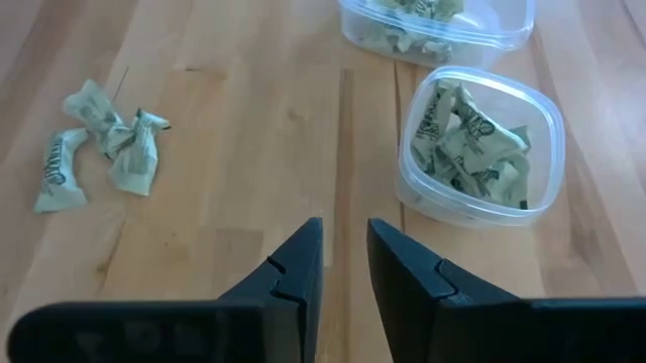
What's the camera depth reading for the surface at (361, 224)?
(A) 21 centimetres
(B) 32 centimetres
(A) 21 centimetres
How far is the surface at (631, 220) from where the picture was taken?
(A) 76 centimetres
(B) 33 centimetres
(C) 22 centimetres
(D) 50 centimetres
(C) 22 centimetres
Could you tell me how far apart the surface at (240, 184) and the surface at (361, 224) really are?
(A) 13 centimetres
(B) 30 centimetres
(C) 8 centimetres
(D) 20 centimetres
(C) 8 centimetres
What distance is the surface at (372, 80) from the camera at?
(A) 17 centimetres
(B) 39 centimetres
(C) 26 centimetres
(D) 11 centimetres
(C) 26 centimetres
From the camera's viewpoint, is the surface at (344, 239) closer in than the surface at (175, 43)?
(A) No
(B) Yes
(B) Yes
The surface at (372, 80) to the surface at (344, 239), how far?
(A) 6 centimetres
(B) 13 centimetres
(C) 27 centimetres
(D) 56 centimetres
(B) 13 centimetres
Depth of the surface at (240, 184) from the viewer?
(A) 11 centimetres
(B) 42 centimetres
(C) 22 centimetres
(C) 22 centimetres
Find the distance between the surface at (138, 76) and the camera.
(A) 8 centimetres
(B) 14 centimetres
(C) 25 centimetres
(C) 25 centimetres
